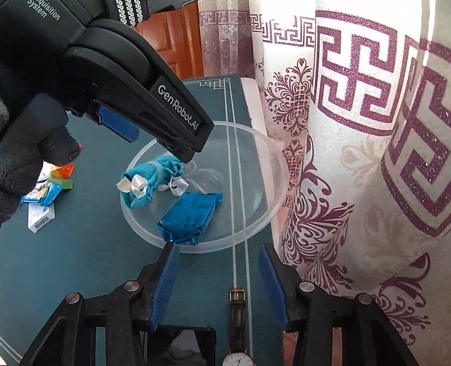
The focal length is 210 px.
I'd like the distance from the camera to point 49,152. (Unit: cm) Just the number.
7.5
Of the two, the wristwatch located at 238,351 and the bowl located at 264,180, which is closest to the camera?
wristwatch
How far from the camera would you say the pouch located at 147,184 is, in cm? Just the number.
21.7
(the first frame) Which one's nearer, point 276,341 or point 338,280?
point 338,280
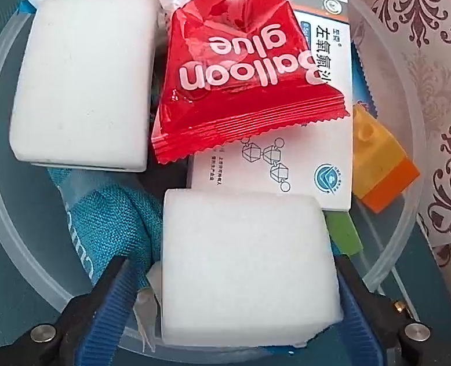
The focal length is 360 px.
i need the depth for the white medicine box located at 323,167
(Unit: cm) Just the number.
13.1
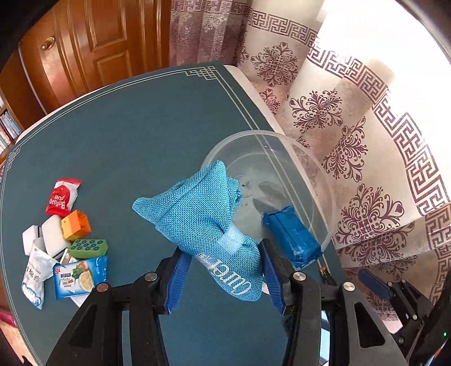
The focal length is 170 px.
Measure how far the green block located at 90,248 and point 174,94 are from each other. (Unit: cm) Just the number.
33.8
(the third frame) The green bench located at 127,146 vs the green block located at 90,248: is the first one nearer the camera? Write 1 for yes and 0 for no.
0
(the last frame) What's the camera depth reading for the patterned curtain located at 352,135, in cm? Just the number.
21.6
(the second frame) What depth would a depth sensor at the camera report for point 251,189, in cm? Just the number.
12.5
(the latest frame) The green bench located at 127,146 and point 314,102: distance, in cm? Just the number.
34.0
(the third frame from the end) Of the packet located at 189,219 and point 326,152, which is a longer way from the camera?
packet located at 189,219
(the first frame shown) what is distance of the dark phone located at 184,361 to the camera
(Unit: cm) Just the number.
14.0
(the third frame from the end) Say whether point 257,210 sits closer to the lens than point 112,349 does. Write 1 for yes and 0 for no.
0
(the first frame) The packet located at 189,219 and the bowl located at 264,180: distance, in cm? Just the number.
13.4
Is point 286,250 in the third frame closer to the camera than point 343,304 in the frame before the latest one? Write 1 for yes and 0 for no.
0
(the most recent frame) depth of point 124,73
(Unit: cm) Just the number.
61.4
